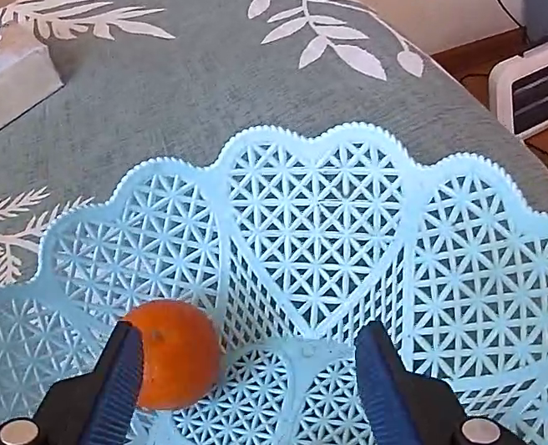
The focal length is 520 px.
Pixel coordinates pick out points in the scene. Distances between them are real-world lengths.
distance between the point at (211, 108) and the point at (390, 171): 163 mm
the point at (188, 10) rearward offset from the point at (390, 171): 238 mm
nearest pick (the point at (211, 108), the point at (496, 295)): the point at (496, 295)
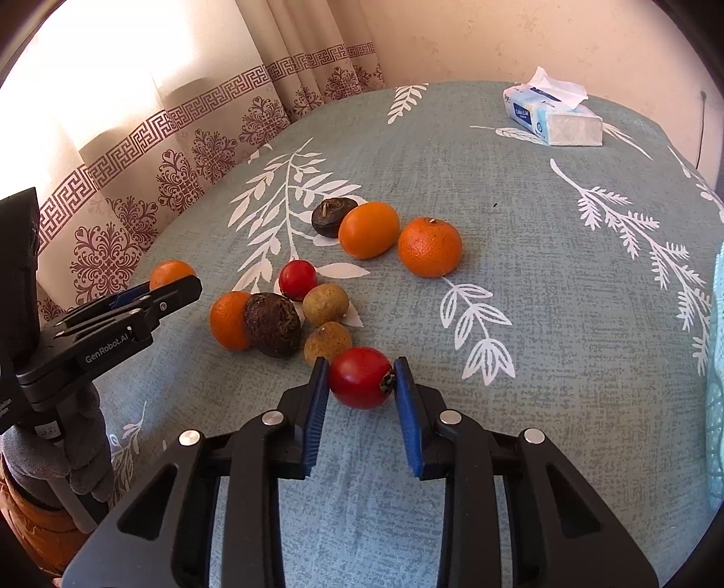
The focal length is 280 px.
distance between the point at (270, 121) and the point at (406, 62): 711 mm
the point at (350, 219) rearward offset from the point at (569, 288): 51 mm
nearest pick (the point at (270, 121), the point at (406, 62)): the point at (270, 121)
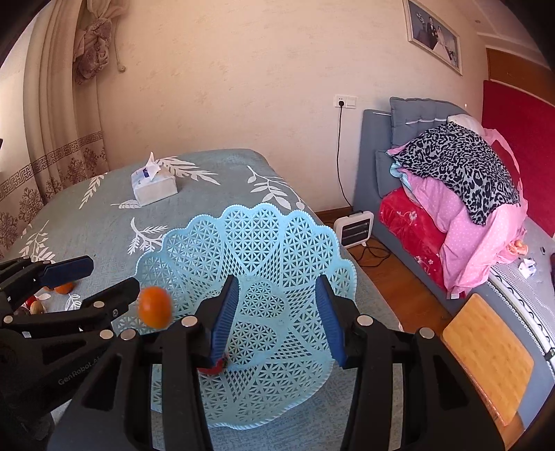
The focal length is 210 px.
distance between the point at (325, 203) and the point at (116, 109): 1585 mm
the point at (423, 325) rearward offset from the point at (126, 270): 599 mm
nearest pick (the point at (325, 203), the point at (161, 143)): the point at (161, 143)
